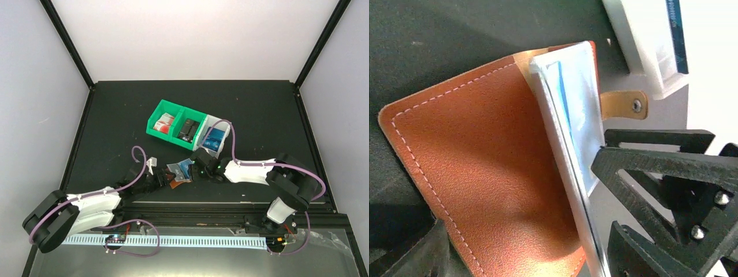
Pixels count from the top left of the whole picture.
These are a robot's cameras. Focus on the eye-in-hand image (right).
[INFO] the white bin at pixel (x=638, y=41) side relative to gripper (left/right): right
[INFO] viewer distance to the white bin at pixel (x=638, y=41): 19.3cm
